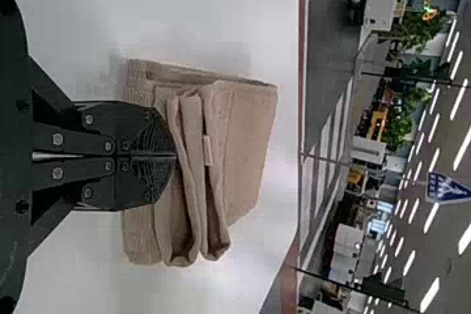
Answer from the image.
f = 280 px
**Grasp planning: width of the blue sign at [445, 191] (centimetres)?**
Looks like 41.6 centimetres.

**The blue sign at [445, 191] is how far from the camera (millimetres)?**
It's roughly 2950 millimetres from the lens.

